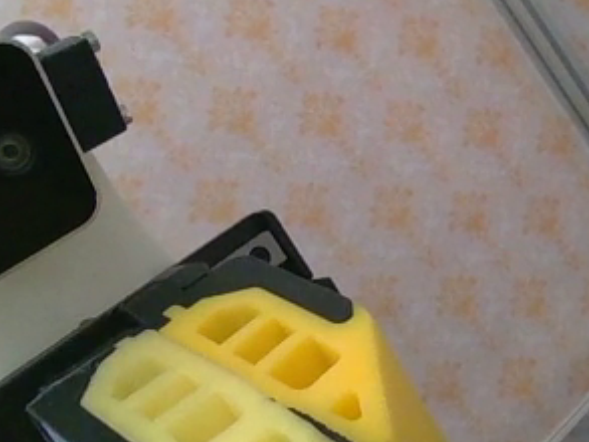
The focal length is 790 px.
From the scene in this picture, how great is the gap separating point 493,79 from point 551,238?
0.638 feet

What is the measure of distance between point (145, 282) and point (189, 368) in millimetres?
49

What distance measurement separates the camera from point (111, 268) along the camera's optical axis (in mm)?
175

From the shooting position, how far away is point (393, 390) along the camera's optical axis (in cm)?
12.1

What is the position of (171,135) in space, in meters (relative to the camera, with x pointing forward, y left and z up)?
(0.777, 0.118, 0.083)

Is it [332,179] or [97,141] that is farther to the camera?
[332,179]

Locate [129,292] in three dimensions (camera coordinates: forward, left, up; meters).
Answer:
(0.178, 0.036, -0.016)

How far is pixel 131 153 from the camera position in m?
0.767

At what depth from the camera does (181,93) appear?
0.780 m

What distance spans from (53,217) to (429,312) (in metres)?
0.717

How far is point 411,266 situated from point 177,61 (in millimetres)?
320

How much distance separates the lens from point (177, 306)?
0.516 feet

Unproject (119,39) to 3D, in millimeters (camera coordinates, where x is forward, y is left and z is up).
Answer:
(764, 165, 173)

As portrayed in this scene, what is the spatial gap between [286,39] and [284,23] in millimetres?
16

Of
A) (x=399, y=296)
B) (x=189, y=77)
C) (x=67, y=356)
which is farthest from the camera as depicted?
(x=399, y=296)

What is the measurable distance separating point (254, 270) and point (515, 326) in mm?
770

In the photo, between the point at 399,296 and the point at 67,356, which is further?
the point at 399,296

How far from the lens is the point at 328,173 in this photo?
818mm

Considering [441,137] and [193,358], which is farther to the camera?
[441,137]

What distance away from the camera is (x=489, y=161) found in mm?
866

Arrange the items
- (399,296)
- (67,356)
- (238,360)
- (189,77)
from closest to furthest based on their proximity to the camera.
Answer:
1. (238,360)
2. (67,356)
3. (189,77)
4. (399,296)

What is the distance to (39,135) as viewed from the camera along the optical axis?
0.528ft

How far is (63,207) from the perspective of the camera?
0.548 ft
